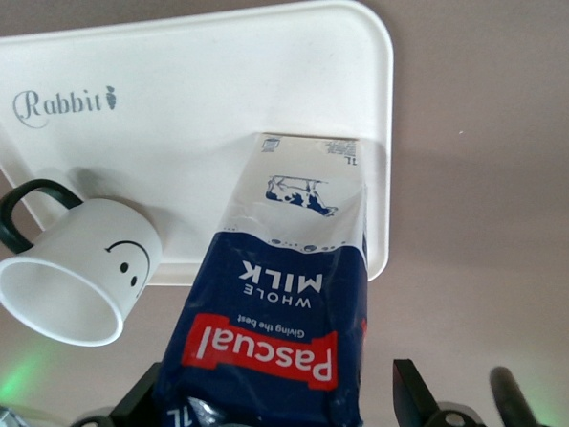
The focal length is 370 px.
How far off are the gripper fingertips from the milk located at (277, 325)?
37 mm
